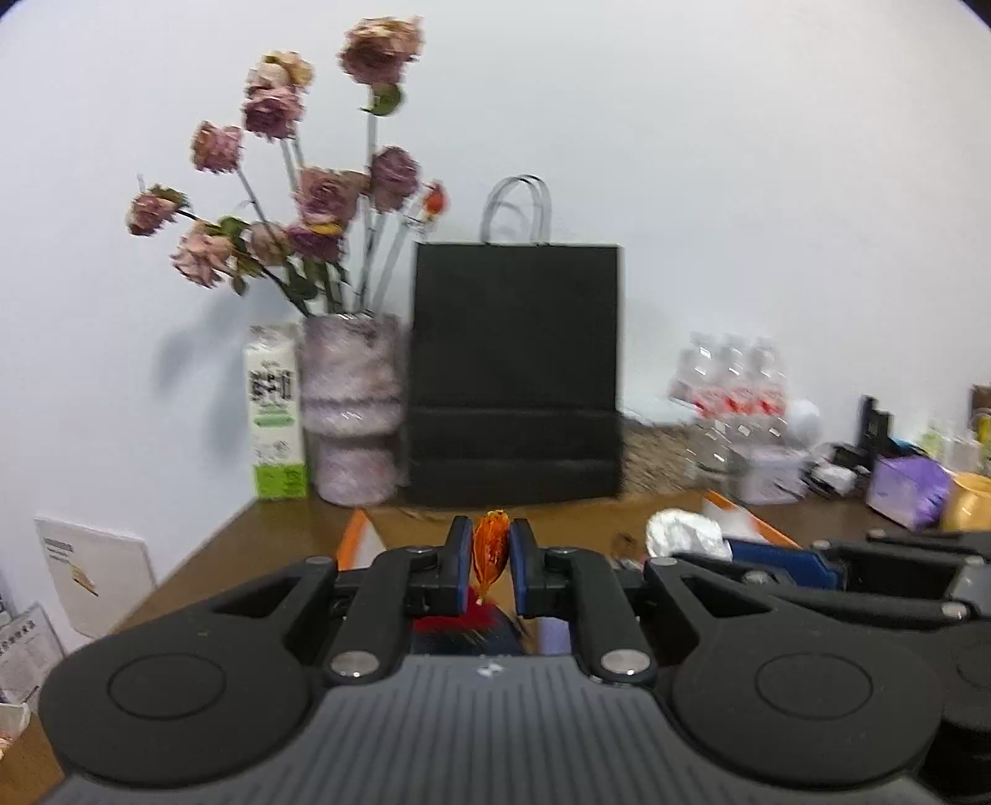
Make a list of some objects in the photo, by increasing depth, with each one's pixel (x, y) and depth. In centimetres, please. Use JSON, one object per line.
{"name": "dried pink flower", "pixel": [375, 51], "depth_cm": 30.0}
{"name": "dried pink flower", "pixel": [272, 114], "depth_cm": 34.4}
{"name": "dried pink flower", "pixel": [215, 149], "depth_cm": 39.4}
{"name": "dried pink flower", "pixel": [201, 256], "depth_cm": 39.8}
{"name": "dried pink flower", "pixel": [147, 212], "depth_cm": 40.4}
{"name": "open cardboard box", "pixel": [609, 527], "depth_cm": 40.5}
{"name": "dried pink flower", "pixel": [324, 197], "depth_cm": 40.6}
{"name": "dried pink flower", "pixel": [303, 241], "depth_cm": 42.5}
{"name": "dried pink flower", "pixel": [394, 173], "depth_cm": 43.4}
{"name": "dried pink flower", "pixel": [269, 243], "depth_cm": 50.5}
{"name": "marbled flower vase", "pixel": [352, 409], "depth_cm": 53.6}
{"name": "white green milk carton", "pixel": [273, 385], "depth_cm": 55.4}
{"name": "clear plastic bottle", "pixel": [708, 441], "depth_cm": 57.5}
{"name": "clear plastic bottle", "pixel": [737, 386], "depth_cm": 63.3}
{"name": "clear plastic bottle", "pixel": [767, 375], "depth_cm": 63.5}

